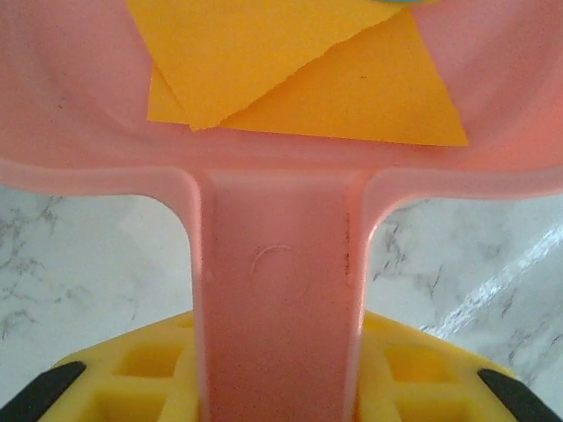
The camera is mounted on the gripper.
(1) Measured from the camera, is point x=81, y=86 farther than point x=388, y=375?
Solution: Yes
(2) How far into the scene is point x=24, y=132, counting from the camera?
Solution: Depth: 68mm.
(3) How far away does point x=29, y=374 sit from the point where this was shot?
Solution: Roughly 234mm from the viewpoint.
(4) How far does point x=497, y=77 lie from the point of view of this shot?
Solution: I'd estimate 82mm.
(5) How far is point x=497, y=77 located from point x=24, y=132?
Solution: ~95mm
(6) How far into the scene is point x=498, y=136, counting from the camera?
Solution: I'd estimate 79mm.
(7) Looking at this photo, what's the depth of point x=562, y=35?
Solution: Approximately 76mm.
